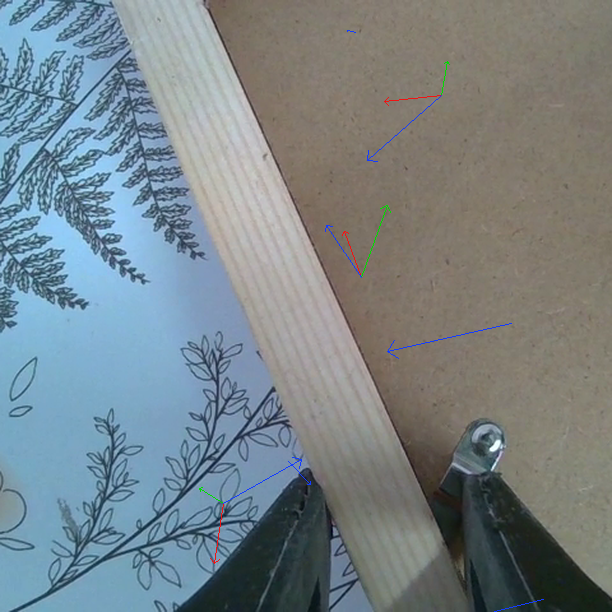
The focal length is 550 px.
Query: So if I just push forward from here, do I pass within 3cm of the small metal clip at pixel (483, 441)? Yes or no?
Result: yes
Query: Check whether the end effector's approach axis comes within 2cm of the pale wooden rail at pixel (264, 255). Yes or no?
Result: no
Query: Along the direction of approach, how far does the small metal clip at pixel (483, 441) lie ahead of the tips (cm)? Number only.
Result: 1.7
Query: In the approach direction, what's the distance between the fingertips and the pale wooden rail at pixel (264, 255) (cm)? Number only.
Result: 2.3
